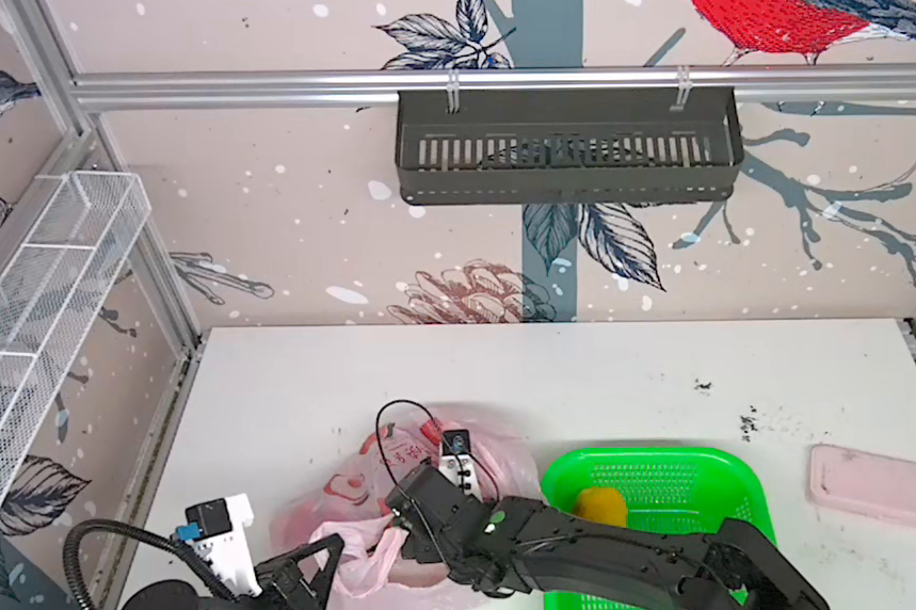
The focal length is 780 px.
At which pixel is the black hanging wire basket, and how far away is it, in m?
(454, 146), 0.974 m
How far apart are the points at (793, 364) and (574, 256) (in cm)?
38.6
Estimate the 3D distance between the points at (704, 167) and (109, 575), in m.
0.935
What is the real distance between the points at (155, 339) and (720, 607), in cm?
102.6
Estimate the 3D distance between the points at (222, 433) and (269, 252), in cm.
28.2
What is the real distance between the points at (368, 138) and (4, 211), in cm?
43.5
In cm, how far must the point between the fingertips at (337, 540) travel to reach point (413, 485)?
9.7
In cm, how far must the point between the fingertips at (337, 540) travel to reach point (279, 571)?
10.2
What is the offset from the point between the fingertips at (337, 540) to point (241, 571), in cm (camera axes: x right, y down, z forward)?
-6.4, 1.1, -8.5
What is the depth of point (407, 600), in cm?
82.8
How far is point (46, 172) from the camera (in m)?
0.924
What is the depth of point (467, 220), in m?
1.152
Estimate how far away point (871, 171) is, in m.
1.090
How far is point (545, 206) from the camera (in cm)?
113.9
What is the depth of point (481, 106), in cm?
97.1
